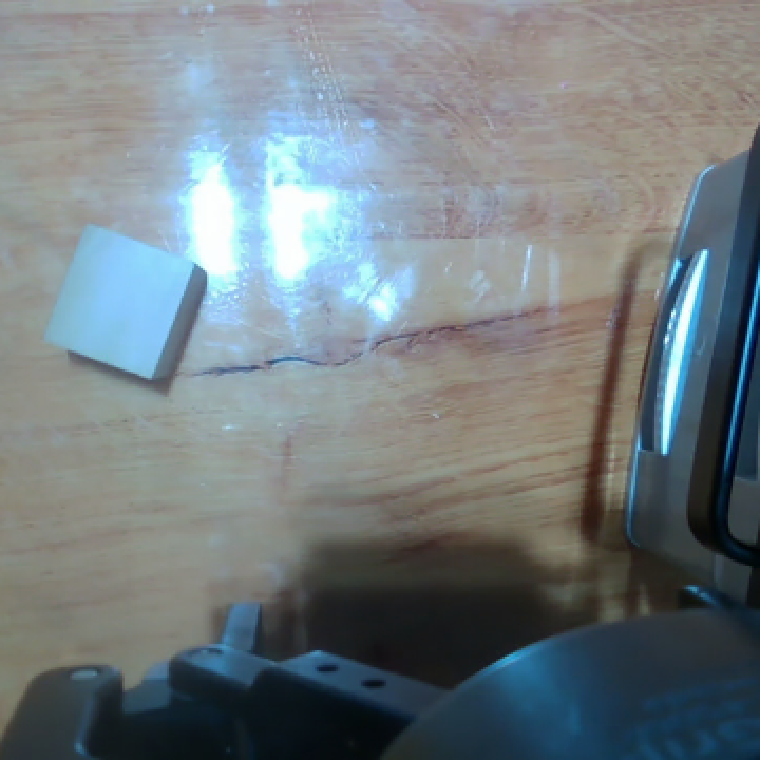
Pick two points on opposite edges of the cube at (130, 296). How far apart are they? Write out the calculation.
Physical span ≈ 5.1 cm
Endpoints: (105, 366), (149, 245)
Span in the image = sqrt((149 - 105)^2 + (366 - 245)^2) = 129 px
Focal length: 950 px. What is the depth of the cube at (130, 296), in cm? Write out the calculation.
Distance = focal length * physical span / span in the image = 950 * 5.1 / 129 = 37.6 cm
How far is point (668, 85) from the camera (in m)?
0.421
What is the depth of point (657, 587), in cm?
42.9
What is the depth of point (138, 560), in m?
0.429
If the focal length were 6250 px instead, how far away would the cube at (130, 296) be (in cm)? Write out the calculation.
Distance = focal length * physical span / span in the image = 6250 * 5.1 / 129 = 247.1 cm
